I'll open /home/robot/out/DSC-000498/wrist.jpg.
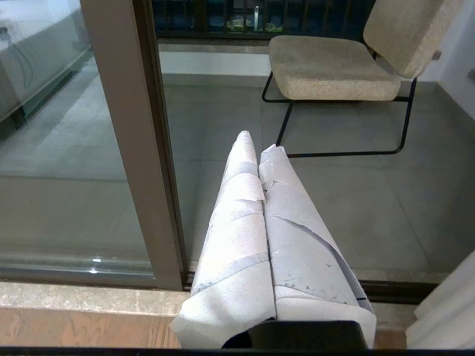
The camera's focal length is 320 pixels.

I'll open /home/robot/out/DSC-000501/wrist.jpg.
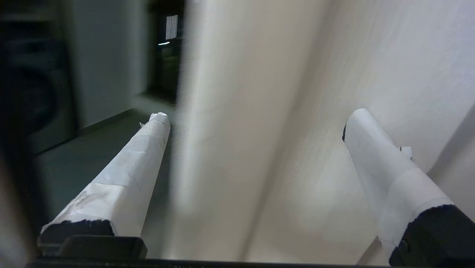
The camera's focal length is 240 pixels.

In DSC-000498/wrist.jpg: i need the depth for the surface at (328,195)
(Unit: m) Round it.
1.4 metres
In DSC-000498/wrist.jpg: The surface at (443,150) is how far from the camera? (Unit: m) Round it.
1.7 metres
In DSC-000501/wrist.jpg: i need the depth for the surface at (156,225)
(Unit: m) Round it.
1.5 metres
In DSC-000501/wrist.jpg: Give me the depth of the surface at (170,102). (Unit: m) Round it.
2.4 metres
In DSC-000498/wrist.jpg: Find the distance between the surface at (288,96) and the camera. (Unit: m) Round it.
1.4 metres
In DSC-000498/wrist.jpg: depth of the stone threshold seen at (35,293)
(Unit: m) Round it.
1.0 metres
